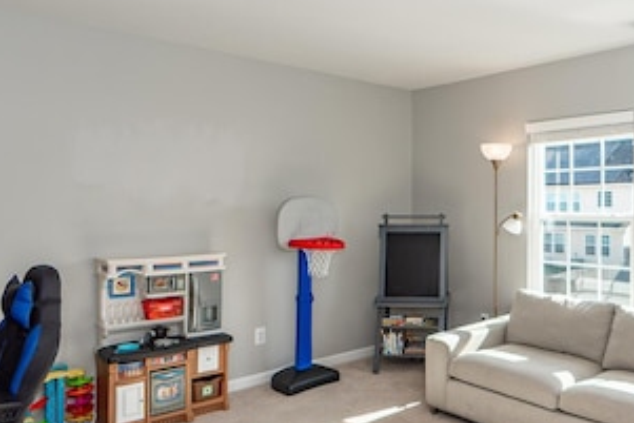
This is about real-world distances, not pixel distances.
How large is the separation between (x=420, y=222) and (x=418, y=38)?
6.07 ft

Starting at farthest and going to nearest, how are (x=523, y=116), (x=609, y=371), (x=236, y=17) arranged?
(x=523, y=116) → (x=236, y=17) → (x=609, y=371)

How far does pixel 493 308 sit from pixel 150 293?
2532 millimetres

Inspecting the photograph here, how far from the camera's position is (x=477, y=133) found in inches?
194

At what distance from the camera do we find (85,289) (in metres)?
4.19

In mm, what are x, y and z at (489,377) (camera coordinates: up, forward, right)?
(-998, 3406, 1031)

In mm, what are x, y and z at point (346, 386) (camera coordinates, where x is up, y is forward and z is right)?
(-1332, 4540, 241)

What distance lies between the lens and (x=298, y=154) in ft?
16.4

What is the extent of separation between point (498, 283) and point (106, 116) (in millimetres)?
3005

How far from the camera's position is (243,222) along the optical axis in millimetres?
4756

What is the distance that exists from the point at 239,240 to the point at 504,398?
7.65ft

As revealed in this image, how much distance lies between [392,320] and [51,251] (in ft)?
7.86

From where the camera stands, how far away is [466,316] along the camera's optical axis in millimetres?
5036

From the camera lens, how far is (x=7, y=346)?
2.72 m

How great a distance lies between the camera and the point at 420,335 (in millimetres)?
4954

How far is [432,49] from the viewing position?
4163 mm

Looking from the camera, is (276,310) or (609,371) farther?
(276,310)

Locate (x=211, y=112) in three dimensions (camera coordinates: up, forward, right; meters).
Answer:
(0.68, 4.62, -0.68)

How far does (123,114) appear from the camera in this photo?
170 inches

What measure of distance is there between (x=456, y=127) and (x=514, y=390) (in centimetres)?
261

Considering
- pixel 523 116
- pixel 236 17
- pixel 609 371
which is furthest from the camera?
pixel 523 116

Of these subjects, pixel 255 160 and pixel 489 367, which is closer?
pixel 489 367

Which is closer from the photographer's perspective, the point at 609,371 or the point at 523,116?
the point at 609,371
